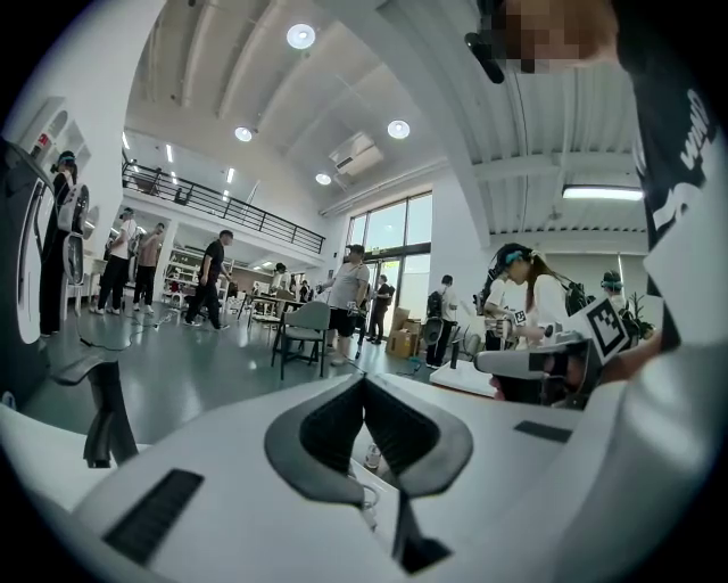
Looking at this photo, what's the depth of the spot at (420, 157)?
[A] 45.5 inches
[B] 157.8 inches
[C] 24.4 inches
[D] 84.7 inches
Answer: B
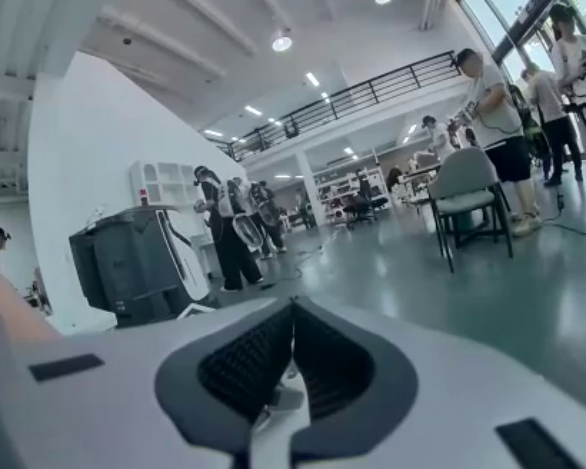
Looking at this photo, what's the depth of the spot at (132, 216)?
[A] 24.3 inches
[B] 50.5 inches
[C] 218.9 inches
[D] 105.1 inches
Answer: B
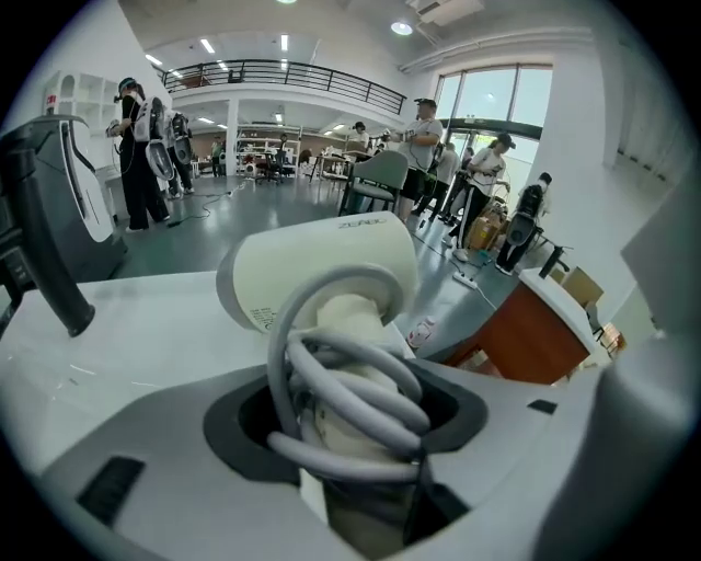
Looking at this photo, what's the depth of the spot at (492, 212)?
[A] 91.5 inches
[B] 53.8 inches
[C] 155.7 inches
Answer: A
